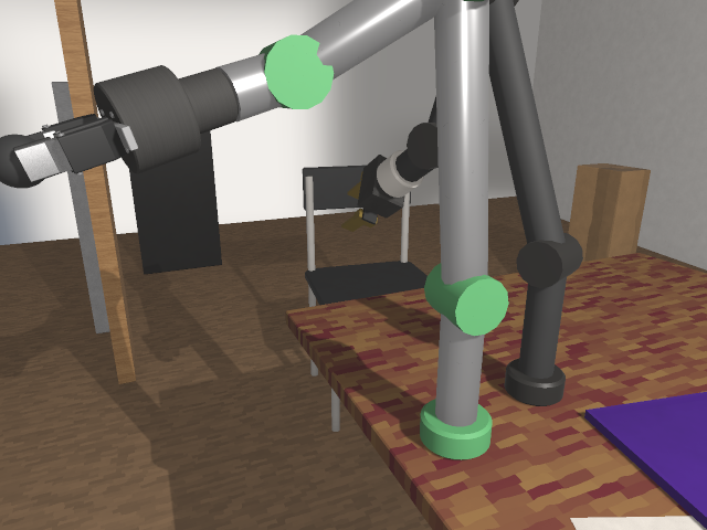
**Could you check if the spot at pixel (16, 182) is closer to the camera than 20 centimetres? Yes or no?**
No.

**What's the camera depth reading for the spot at pixel (297, 505)? Round it. Don't use digits.**
One hundred forty-five centimetres.

**Which one is more in the foreground, the spot at pixel (17, 348) or the spot at pixel (664, 441)?**
The spot at pixel (664, 441).

